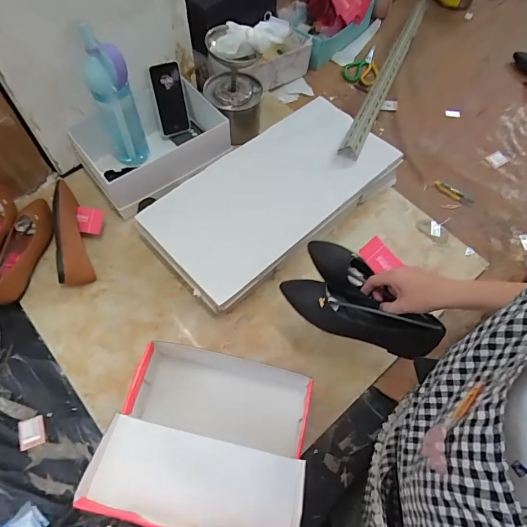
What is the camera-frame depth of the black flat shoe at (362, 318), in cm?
61.3
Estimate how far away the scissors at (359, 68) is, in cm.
118.3
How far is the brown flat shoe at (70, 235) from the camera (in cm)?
81.2
